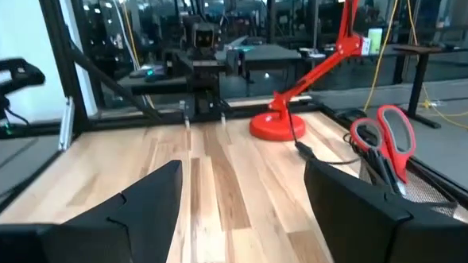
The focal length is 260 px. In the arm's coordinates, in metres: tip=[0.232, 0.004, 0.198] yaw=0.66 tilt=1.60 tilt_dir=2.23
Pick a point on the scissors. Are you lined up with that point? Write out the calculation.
Scissors: at (397, 156)
Going straight down, the gripper lands: below the image
Offset right in the image ≈ 0.203 m
Offset up in the image ≈ 0.191 m
Image right, in the arm's axes = (cos(yaw), sin(yaw)) = (cos(0.66), sin(0.66)) = (0.790, 0.613)
Image up, in the arm's axes = (-sin(yaw), cos(yaw)) = (-0.613, 0.790)
Move = offset right × image right + offset up × image up = 0.203 × (0.790, 0.613) + 0.191 × (-0.613, 0.790) = (0.043, 0.275) m
Target = tip + move = (0.232, 0.004) + (0.043, 0.275) = (0.275, 0.279) m
Length of the move = √(0.043² + 0.275²) = 0.278 m
Lined up (within 0.02 m)? 0.278 ≥ 0.02, so no
